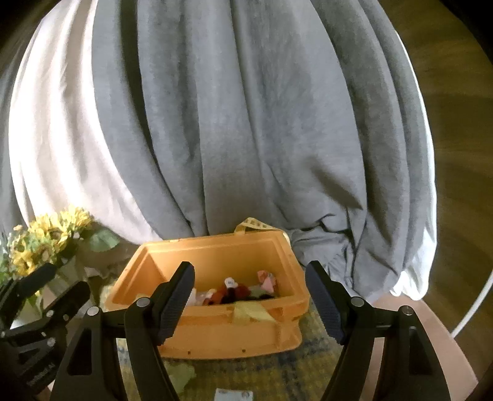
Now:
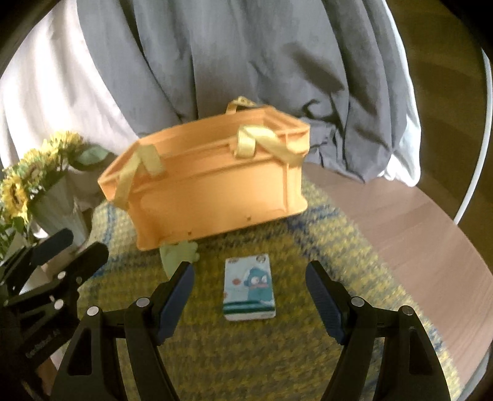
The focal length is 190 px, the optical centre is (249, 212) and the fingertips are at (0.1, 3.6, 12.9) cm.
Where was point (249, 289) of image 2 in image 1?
out of view
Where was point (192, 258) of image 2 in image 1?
[189, 376]
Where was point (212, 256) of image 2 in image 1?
[207, 376]
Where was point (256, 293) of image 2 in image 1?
out of view
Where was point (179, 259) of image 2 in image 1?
[177, 376]
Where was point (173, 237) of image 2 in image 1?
[174, 353]
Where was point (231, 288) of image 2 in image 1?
out of view
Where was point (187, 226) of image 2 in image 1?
[187, 346]
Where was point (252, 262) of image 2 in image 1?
[238, 395]
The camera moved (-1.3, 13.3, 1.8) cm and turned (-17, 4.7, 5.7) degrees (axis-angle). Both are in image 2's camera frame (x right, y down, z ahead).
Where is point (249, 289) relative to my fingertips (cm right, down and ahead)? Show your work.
Match in image 1: out of view, so can't triangulate
Estimated depth ≈ 18.3 cm
Right of the camera ≈ 0.0 cm
Down from the camera ≈ 7.9 cm
From the fingertips = (right, down, depth) - fingertips = (0.0, 7.9, 18.3) - (0.1, 3.6, 12.9) = (-0.1, 4.3, 5.4) cm
Would the fingertips close on that exact spot? no
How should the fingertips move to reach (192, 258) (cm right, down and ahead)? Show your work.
Match in image 1: (189, 376)
Lens distortion: too large to triangulate
Estimated depth ≈ 23.6 cm
Right of the camera ≈ -7.4 cm
Down from the camera ≈ 6.1 cm
From the fingertips = (right, down, depth) - fingertips = (-7.4, 6.1, 23.6) - (0.1, 3.6, 12.9) = (-7.5, 2.5, 10.7) cm
Would the fingertips close on that exact spot? no
